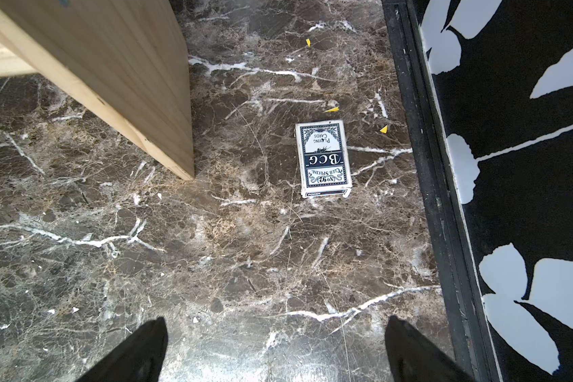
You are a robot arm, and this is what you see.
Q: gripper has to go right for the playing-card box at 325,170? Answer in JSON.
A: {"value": true}
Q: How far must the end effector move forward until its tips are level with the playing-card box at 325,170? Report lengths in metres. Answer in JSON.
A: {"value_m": 0.225}
